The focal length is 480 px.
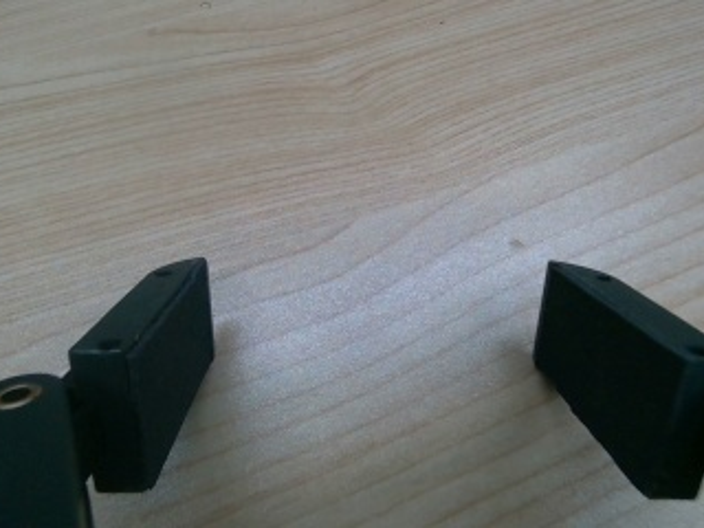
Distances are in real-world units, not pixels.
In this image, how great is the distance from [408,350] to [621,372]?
0.05 meters

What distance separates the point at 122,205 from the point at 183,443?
0.07 m

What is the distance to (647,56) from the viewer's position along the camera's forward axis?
16.2cm

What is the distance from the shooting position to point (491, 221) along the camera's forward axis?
0.13 m

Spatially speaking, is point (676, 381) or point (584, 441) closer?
point (676, 381)

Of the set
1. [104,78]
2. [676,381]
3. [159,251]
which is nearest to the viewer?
[676,381]

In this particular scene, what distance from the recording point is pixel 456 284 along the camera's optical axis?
0.398 feet

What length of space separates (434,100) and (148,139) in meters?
0.09

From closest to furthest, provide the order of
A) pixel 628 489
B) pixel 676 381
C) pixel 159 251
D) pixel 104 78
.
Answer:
pixel 676 381 → pixel 628 489 → pixel 159 251 → pixel 104 78

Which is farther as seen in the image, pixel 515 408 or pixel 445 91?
pixel 445 91

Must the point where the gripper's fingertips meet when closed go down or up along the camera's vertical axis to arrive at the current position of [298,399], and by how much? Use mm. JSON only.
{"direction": "down", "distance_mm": 23}

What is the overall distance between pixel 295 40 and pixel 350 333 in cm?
10.5

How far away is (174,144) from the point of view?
0.454 ft

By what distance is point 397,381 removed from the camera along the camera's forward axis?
0.360 feet

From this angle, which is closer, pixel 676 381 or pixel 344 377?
pixel 676 381

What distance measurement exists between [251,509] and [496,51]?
0.15m

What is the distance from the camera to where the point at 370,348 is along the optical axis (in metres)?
0.11

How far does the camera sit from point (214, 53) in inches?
6.15

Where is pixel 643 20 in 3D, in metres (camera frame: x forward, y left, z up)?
(0.170, -0.101, 0.084)

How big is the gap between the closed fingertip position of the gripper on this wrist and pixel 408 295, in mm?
12

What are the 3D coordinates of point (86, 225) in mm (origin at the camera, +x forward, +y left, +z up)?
(125, 71, 10)

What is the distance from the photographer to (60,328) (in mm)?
112

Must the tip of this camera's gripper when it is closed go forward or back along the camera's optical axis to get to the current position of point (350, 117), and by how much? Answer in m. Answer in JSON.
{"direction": "forward", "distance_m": 0.031}

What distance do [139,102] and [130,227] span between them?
0.05 m

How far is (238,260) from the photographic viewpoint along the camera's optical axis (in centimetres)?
12.2

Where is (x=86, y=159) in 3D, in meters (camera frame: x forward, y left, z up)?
(0.135, 0.077, 0.030)

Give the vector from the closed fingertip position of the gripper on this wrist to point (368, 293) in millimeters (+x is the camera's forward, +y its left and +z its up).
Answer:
(6, 0, 0)
